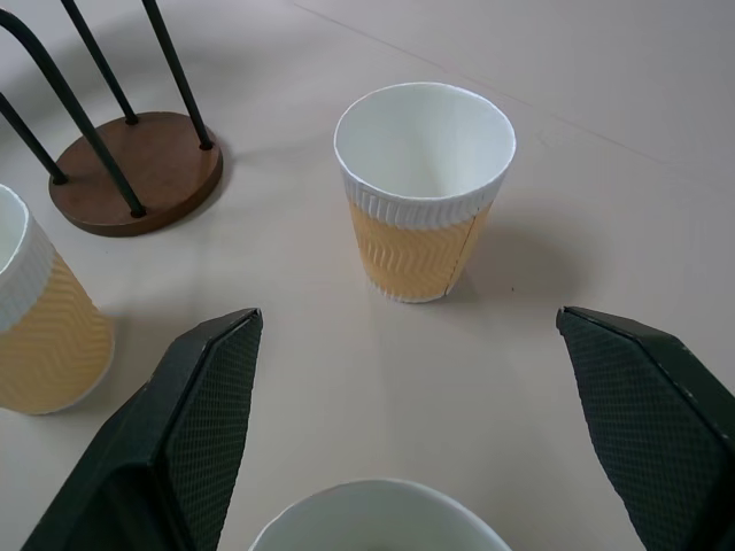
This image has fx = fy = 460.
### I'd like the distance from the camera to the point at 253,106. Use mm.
319 mm

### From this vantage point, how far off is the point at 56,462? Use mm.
186 mm

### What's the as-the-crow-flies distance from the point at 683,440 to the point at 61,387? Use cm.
21.9 cm

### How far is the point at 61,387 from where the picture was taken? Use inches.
7.6 in

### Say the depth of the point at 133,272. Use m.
0.243 m

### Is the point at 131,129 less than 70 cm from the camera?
yes

